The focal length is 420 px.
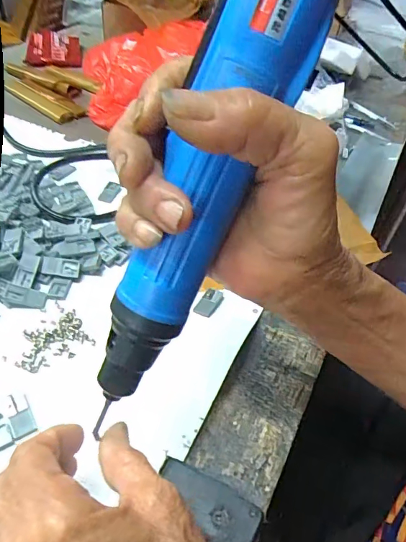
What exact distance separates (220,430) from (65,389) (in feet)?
0.33

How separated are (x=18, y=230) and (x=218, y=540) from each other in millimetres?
265

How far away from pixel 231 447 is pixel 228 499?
0.03 m

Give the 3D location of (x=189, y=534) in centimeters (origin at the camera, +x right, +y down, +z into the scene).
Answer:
(-0.5, 10.2, 16.2)

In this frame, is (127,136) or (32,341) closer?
(127,136)

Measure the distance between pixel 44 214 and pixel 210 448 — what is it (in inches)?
9.73

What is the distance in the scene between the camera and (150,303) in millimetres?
167

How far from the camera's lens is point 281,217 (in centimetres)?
15.8

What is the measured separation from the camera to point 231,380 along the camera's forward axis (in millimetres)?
278

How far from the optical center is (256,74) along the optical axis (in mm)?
144

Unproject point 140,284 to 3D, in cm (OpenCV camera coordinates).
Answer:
(-2.5, 0.5, 16.7)

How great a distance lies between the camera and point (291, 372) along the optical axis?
28.8 centimetres

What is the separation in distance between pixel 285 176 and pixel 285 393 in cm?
17.2

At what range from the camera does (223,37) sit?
152mm

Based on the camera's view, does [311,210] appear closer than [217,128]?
No

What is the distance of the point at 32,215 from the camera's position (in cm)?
36.9

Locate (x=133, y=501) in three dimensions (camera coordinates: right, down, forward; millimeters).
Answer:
(-28, 93, 170)

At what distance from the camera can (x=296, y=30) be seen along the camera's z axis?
14.0 cm

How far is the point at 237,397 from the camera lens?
271mm

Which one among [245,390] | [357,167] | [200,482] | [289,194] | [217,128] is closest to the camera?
[217,128]

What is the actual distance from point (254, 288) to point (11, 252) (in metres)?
0.22

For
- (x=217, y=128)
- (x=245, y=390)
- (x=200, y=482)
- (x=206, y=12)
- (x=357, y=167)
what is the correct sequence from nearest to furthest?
(x=217, y=128), (x=200, y=482), (x=245, y=390), (x=357, y=167), (x=206, y=12)

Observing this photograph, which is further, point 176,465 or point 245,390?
point 245,390
